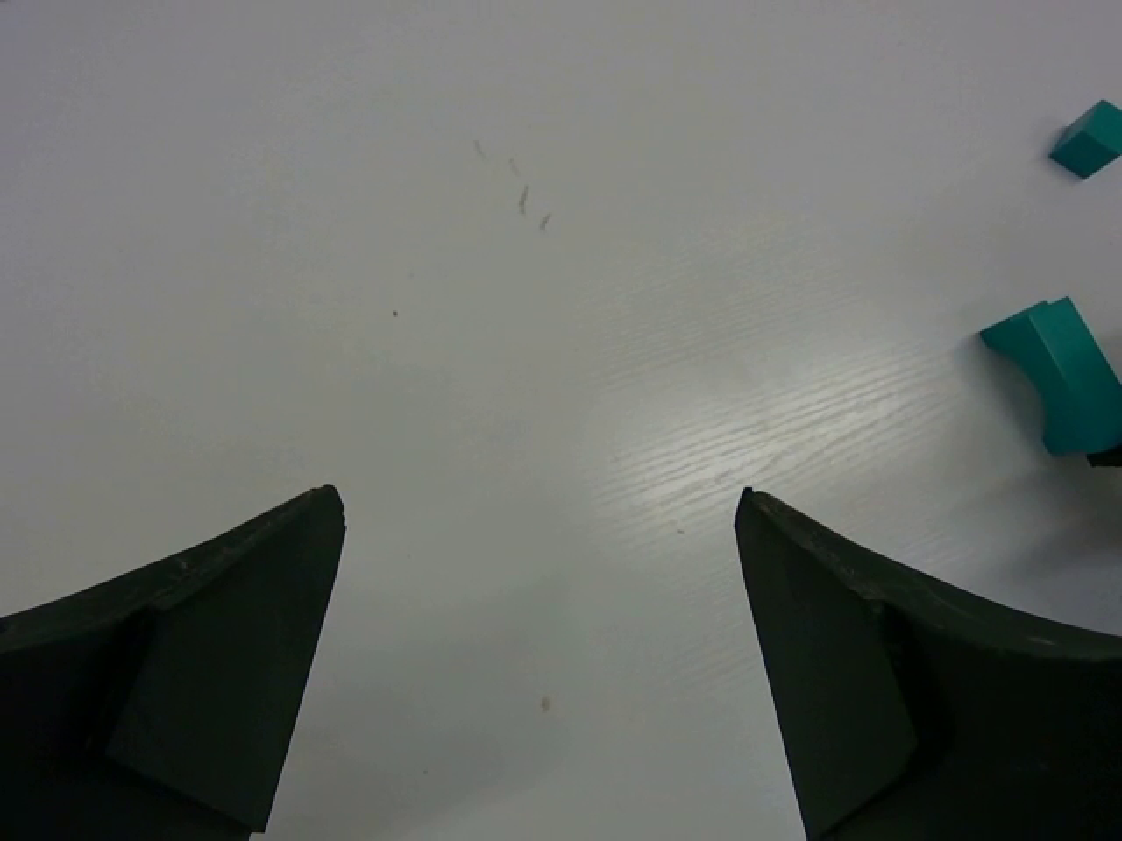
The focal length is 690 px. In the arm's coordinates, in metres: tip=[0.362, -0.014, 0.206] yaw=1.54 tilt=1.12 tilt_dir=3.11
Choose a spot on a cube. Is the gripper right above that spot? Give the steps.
Cube: at (1089, 144)
Where the gripper would land: (551, 557)
Offset right in the image ~ 0.297 m
Offset up in the image ~ 0.221 m
Image right, in the arm's axes = (cos(yaw), sin(yaw)) = (cos(1.54), sin(1.54)) = (0.031, 1.000)
Image up, in the arm's axes = (-sin(yaw), cos(yaw)) = (-1.000, 0.031)
Move = offset right * image right + offset up * image up = 0.297 * (0.031, 1.000) + 0.221 * (-1.000, 0.031) = (-0.212, 0.304) m
Target = tip + move = (0.362, -0.014) + (-0.212, 0.304) = (0.150, 0.290) m
Distance to move = sqrt((-0.212)**2 + 0.304**2) = 0.371 m
Lined up (within 0.02 m)? 0.371 >= 0.02, so no
